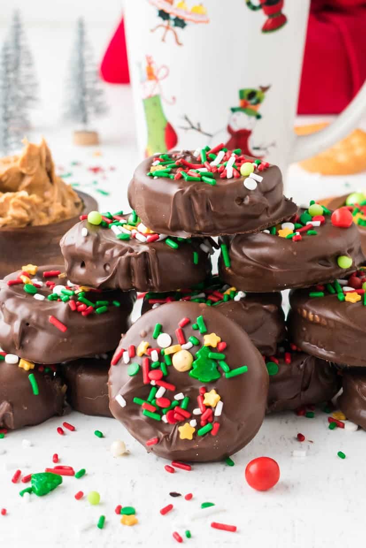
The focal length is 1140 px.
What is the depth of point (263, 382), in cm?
34.5
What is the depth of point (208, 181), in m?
0.355
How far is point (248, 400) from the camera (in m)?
0.341
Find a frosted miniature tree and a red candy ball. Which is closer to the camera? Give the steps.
Frosted miniature tree: pixel (83, 82), depth ≈ 70.6 cm
Red candy ball: pixel (262, 473), depth ≈ 33.4 cm
Depths: 33.4 < 70.6
Closer to the camera: red candy ball
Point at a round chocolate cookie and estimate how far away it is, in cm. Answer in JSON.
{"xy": [207, 194], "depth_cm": 35.1}
